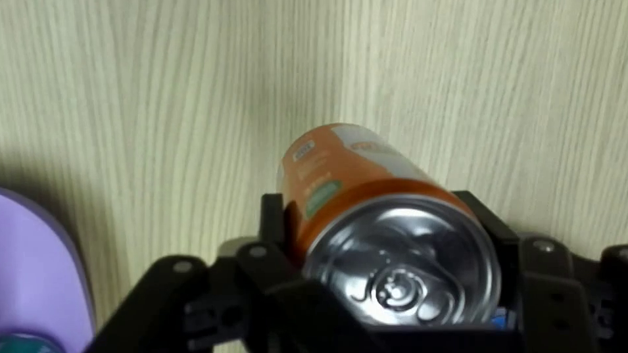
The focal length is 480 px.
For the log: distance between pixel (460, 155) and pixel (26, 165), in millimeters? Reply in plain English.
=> roughly 260 millimeters
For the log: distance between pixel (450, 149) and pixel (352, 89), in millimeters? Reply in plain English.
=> roughly 71 millimeters
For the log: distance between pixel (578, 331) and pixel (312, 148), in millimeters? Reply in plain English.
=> roughly 103 millimeters
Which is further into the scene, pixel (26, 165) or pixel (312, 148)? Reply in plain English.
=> I think pixel (26, 165).
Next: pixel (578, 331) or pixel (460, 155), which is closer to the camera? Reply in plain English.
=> Pixel (578, 331) is in front.
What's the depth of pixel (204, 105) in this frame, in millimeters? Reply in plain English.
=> Roughly 275 millimeters from the viewpoint.
